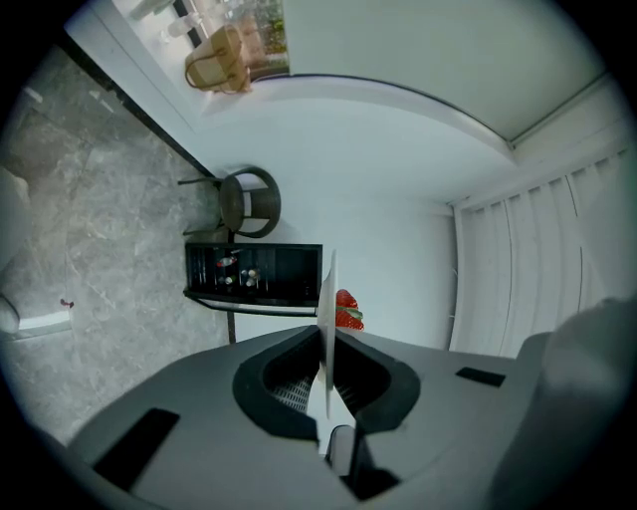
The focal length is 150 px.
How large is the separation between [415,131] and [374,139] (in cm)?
24.9

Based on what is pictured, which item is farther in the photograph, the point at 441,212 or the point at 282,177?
the point at 441,212

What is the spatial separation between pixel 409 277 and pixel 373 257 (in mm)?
491

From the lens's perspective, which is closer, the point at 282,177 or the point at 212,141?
the point at 212,141

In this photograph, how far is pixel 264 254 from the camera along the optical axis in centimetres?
122.0

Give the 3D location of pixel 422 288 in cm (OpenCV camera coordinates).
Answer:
(119.2, 40.2, 152.3)

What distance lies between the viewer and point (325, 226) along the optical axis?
152.9 cm

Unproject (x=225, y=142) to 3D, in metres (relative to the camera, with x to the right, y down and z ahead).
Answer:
(-0.598, -0.705, 0.732)

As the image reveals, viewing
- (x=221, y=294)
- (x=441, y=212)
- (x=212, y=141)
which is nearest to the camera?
(x=212, y=141)

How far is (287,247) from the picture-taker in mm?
951

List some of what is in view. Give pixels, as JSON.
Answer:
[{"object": "strawberries", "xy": [344, 315]}, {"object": "plate", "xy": [328, 295]}]

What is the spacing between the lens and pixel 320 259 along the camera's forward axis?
964 mm

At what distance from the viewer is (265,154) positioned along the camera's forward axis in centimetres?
90.5

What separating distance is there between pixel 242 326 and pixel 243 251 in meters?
0.888

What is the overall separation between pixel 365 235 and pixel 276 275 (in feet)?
3.209

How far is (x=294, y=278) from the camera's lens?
48.53 inches

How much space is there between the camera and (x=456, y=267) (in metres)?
1.534

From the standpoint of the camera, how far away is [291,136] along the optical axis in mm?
758
